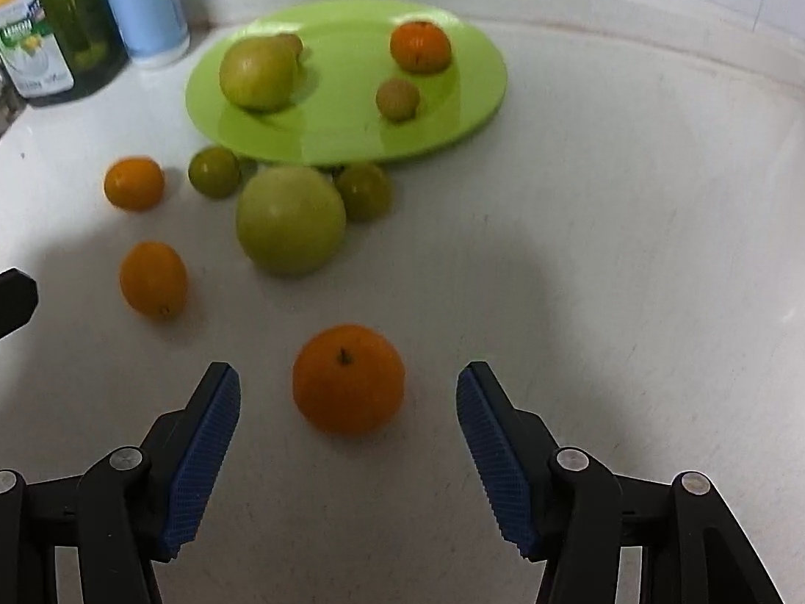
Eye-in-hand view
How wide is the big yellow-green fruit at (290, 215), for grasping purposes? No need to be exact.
About 47mm, judging by the image.
